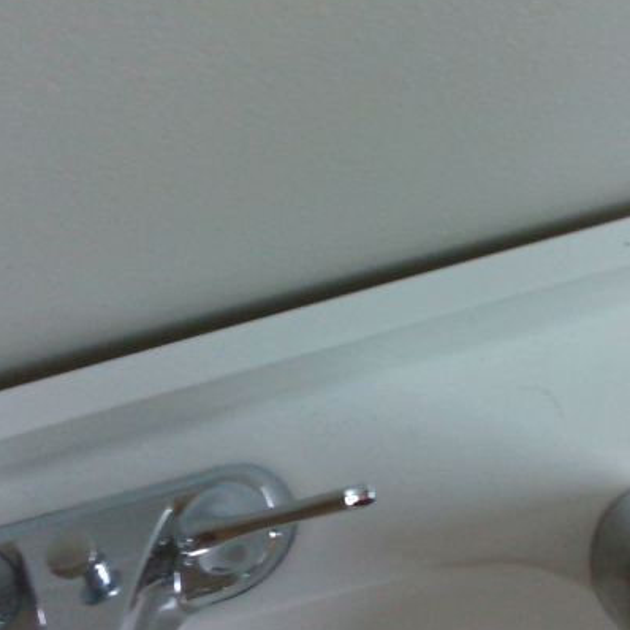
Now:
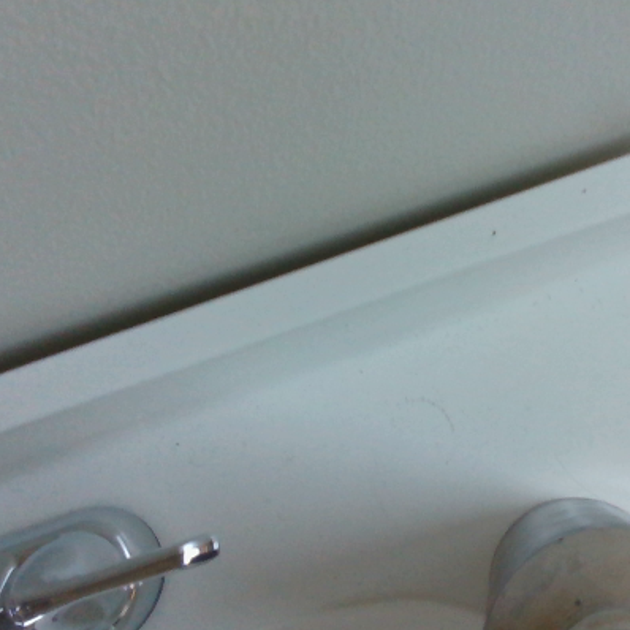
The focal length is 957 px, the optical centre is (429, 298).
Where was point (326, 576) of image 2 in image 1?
[442, 539]
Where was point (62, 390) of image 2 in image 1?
[237, 351]
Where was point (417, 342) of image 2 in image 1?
[531, 334]
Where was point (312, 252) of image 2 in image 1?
[455, 245]
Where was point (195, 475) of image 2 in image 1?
[328, 441]
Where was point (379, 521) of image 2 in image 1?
[491, 492]
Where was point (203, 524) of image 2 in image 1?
[333, 485]
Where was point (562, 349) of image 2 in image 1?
out of view
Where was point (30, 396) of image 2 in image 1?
[210, 355]
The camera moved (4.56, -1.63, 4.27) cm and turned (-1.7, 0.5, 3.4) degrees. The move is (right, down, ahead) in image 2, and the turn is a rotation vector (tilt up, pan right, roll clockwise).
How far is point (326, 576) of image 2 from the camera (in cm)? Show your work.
Match in image 1: (442, 539)
Lens distortion: small
Corrected for the turn = (442, 539) rotated by (1.7, -0.5, -3.4) degrees = (447, 508)
Parallax in x = 447 - 326 = 121 px
Pixels from centre = 447 - 429 = 18 px
Depth = (focal length * move right - pixels from centre * move ahead) / parallax = (957 * 4.56 - 18 * 4.27) / 121 = (4363.92 - 76.86) / 121 = 4287.06 / 121 = 35.4 cm
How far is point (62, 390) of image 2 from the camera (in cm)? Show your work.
Match in image 1: (237, 351)
Lens distortion: small
Corrected for the turn = (237, 351) rotated by (1.7, -0.5, -3.4) degrees = (231, 334)
Parallax in x = 231 - 62 = 169 px
Pixels from centre = 231 - 429 = -198 px
Depth = (focal length * move right - pixels from centre * move ahead) / parallax = (957 * 4.56 - (-198) * 4.27) / 169 = (4363.92 - (-845.46)) / 169 = 5209.38 / 169 = 30.8 cm
